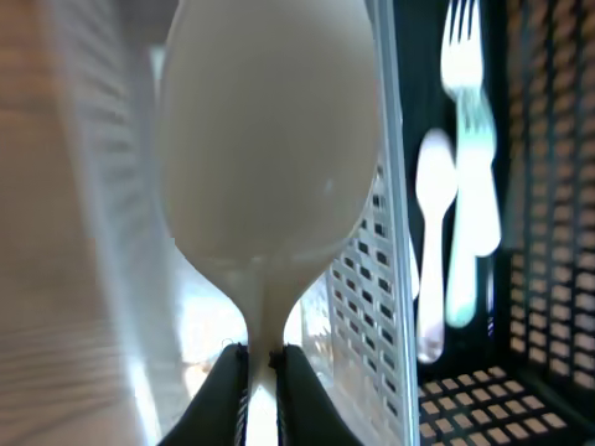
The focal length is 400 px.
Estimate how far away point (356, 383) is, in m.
0.250
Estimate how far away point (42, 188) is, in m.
0.230
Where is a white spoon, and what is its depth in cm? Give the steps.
Pixel: (436, 180)
Endpoints: (436, 129), (436, 359)
Span in the image = 359 - 129 = 230 px
Actual span ≈ 15.9 cm
Distance = focal length * actual span / span in the image = 400 * 15.9 / 230 = 27.7 cm
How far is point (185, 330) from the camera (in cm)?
25.8
